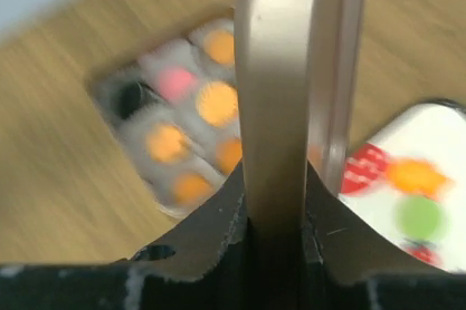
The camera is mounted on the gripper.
Actual length of the orange fish at (417,177), please. No need to be exact. Say it as you would aloud.
Seven centimetres.

